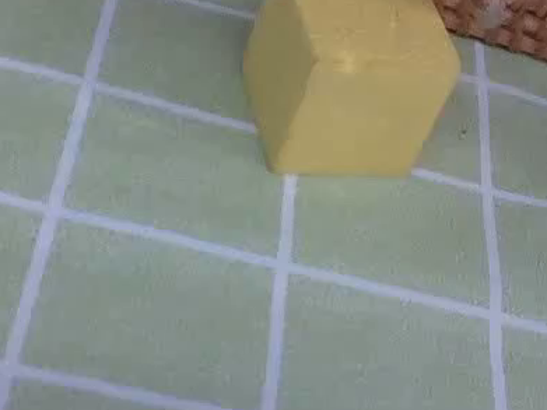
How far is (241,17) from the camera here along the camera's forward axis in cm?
31.4

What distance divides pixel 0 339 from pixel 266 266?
5.8 cm

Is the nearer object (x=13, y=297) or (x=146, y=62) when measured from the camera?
(x=13, y=297)

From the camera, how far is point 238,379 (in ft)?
0.782

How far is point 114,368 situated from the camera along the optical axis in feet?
0.759

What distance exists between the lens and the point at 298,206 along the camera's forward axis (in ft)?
0.907

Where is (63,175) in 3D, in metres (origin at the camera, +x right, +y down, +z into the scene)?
(-0.043, -0.006, 0.260)

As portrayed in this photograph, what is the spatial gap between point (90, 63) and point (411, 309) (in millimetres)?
91

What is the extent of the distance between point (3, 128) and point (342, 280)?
0.252ft

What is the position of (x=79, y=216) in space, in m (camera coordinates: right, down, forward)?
(-0.039, 0.002, 0.254)

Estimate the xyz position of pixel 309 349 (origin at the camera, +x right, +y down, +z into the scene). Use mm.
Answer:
(7, 29, 249)

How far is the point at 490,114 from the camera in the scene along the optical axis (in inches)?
12.65

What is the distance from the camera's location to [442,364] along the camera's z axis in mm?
258

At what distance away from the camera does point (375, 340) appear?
256 millimetres

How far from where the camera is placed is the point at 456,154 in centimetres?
30.6

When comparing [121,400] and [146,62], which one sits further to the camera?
[146,62]

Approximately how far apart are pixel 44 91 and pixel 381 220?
79 millimetres

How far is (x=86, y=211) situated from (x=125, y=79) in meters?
0.043

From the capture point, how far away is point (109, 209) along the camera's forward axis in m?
0.258

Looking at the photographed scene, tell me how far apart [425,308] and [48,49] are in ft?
0.333
